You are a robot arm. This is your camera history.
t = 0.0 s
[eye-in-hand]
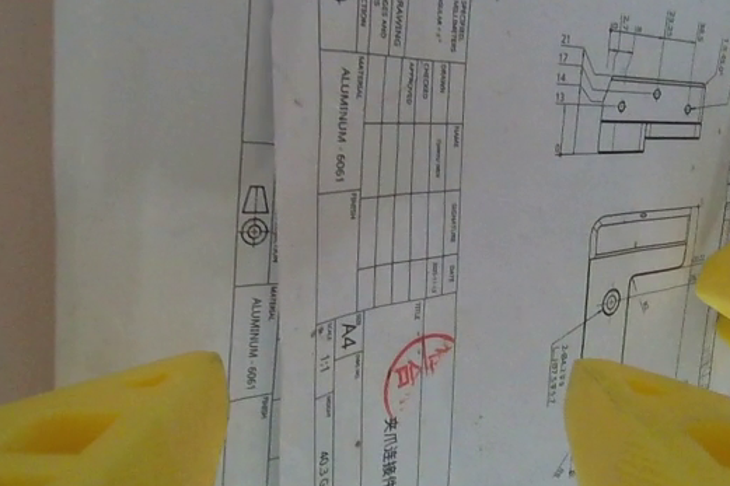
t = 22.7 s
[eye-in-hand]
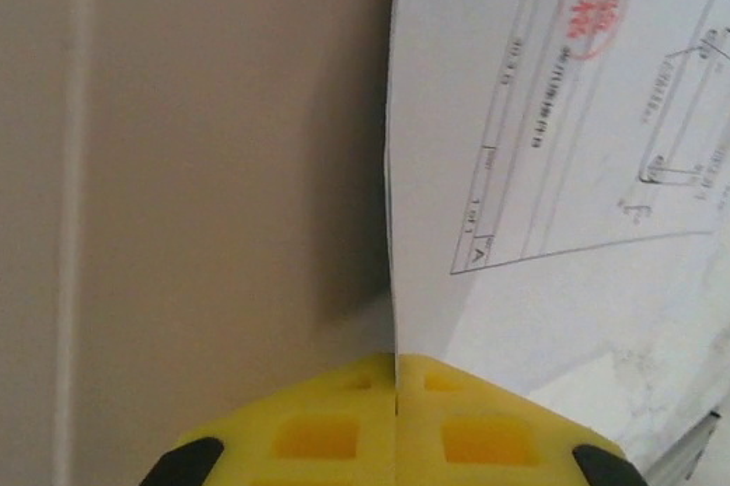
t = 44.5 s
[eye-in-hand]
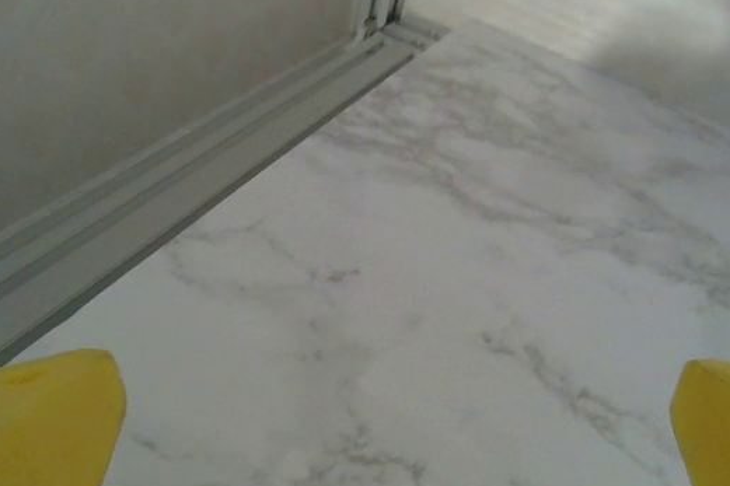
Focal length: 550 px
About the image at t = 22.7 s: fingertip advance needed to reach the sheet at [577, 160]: 4.3 centimeters
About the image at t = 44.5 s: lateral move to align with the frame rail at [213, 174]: left: 10.5 centimeters
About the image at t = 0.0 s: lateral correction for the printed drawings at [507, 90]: right
